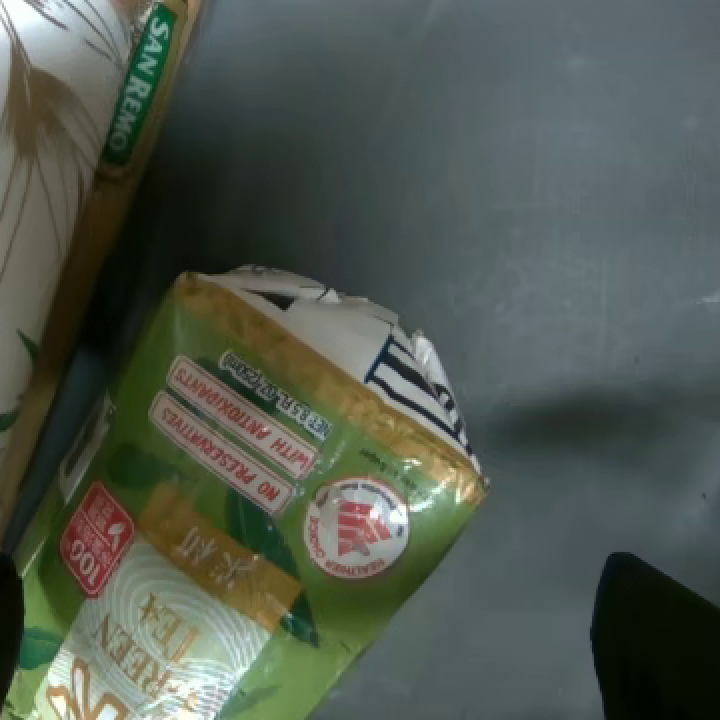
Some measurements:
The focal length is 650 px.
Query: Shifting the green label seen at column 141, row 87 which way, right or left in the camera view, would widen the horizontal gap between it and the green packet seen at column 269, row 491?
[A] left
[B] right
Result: [A]
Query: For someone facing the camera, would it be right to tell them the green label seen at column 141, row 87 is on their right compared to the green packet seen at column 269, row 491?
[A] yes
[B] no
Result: [A]
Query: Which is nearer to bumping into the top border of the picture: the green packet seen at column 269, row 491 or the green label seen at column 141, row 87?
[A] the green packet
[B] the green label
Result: [B]
